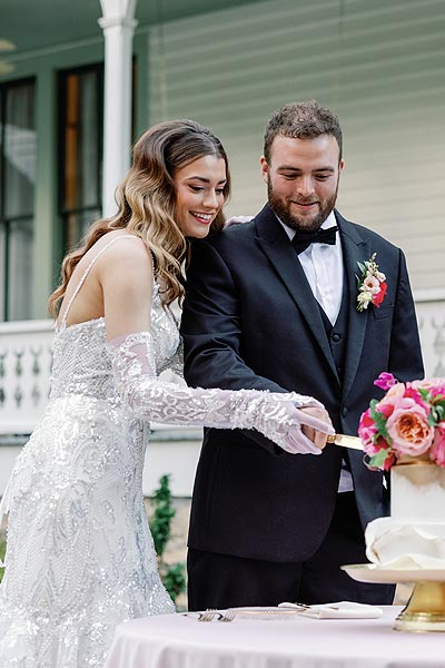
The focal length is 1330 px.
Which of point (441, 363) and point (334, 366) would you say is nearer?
point (334, 366)

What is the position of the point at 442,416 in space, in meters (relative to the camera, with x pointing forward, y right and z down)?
(3.08, 0.51, 0.19)

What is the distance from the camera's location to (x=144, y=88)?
47.3 ft

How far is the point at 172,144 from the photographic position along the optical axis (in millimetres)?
4250

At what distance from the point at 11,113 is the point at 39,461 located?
12.3 m

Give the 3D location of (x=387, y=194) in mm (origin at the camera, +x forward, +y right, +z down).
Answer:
(12773, 1587, -1341)

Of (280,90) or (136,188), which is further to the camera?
(280,90)

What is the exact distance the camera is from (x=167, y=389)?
390 centimetres

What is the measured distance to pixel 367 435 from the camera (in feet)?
10.4

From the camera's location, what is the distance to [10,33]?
49.6 feet

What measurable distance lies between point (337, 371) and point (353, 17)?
947cm

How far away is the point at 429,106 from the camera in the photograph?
12.7 meters

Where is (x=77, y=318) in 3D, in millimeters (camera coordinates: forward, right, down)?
(4191, -458, -47)

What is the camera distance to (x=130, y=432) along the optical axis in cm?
421

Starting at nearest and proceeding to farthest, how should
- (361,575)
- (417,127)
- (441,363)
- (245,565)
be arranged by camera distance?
(361,575) → (245,565) → (441,363) → (417,127)

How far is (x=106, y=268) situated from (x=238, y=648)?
5.14 feet

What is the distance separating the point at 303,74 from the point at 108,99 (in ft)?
8.75

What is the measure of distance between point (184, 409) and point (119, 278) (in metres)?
0.45

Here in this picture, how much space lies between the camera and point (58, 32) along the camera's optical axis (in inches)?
591

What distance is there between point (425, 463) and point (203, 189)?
1467 mm

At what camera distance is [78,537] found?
409 cm

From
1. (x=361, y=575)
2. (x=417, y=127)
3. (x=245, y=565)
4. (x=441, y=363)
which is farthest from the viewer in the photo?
(x=417, y=127)

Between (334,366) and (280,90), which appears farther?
(280,90)
